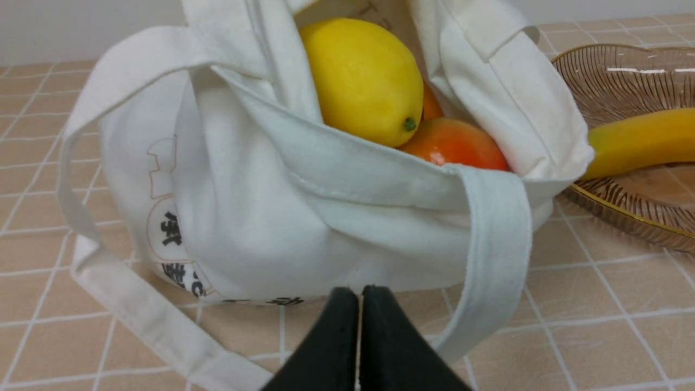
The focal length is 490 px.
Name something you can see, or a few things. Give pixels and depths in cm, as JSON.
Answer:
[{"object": "bag", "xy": [260, 216], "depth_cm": 19.3}]

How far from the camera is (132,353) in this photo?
0.262 m

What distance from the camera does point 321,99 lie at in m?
0.240

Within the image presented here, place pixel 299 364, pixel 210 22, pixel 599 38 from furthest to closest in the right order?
pixel 599 38, pixel 210 22, pixel 299 364

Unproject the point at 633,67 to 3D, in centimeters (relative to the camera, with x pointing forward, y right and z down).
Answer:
(43.9, 25.3, -12.0)

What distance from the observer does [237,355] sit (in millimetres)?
255

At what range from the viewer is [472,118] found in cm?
27.9

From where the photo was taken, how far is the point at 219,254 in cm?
20.8

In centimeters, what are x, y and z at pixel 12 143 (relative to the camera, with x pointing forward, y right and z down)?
(41.3, -28.3, -4.9)

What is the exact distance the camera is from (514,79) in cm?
25.9

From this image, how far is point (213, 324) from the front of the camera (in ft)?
0.906

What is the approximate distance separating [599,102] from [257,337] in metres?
0.354

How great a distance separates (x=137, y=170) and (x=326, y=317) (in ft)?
0.666

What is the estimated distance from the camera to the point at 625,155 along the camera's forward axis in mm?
343

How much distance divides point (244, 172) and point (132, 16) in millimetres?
409

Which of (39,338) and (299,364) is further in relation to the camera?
(39,338)

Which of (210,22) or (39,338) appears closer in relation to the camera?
(210,22)

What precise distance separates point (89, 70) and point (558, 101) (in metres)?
0.467
